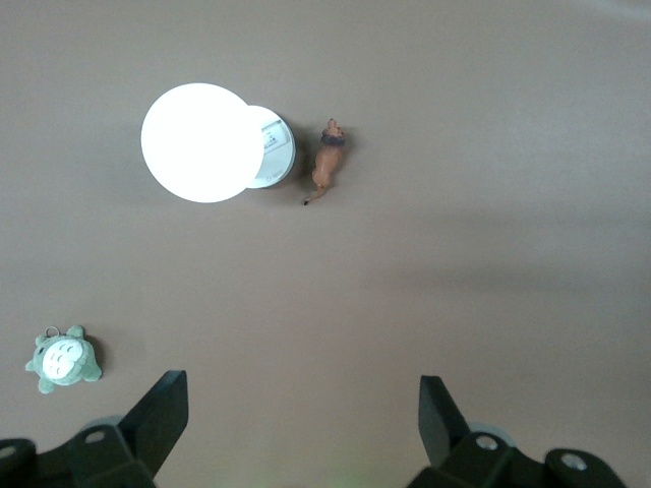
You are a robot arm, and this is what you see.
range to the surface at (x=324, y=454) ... 0.70 m
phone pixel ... not found
